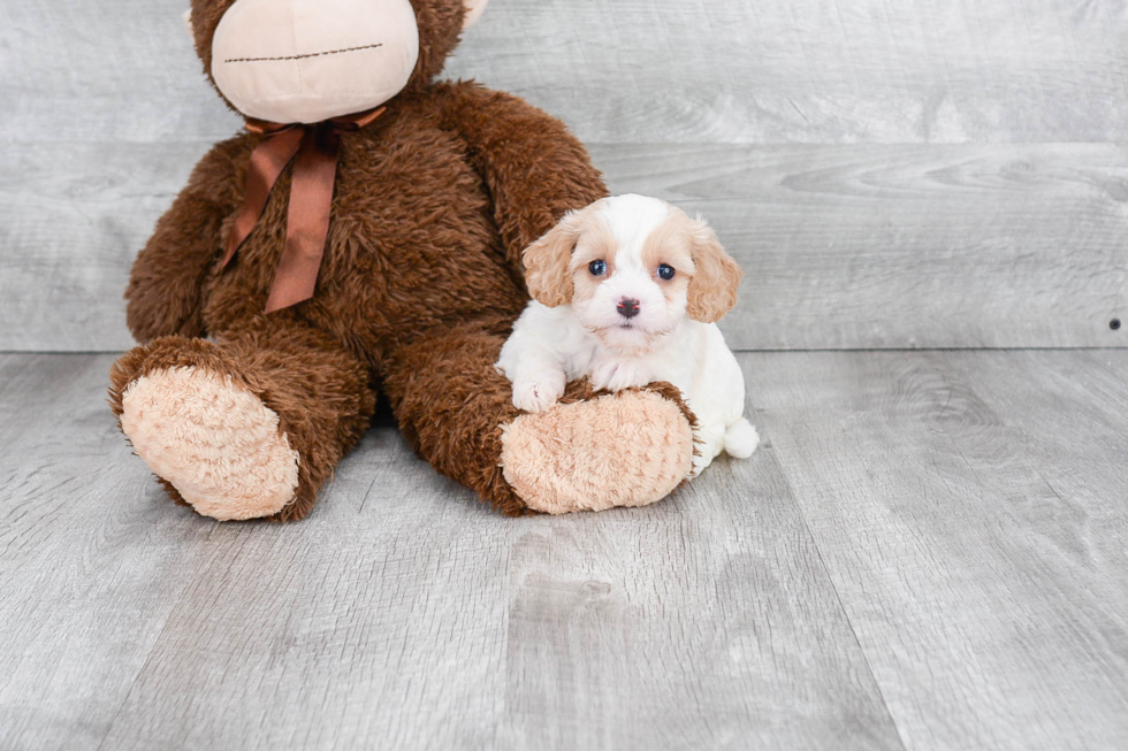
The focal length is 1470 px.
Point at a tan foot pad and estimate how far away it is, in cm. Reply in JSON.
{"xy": [599, 453], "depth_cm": 126.3}
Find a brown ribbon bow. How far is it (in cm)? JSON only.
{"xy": [303, 197], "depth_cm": 139.6}
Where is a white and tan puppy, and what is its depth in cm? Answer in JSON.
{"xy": [633, 316], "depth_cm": 121.9}
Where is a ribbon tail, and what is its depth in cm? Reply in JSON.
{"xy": [305, 220], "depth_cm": 139.3}
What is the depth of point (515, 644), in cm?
112.2
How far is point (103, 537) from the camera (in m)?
1.261
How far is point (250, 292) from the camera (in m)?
1.432
